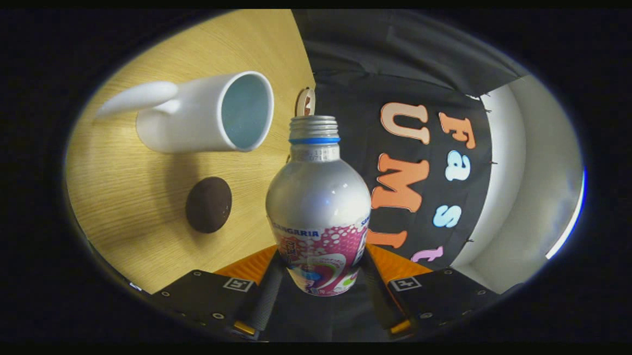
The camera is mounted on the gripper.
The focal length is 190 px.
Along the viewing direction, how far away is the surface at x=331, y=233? It's roughly 3.3 inches from the lens.
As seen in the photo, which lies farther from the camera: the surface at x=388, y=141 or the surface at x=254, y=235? The farther one is the surface at x=388, y=141.
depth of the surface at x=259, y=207 Roughly 20.2 inches.
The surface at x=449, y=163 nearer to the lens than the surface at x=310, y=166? No
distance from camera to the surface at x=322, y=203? It's about 3.3 inches away.
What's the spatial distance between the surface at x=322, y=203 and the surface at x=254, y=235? About 18.9 inches, straight-line.
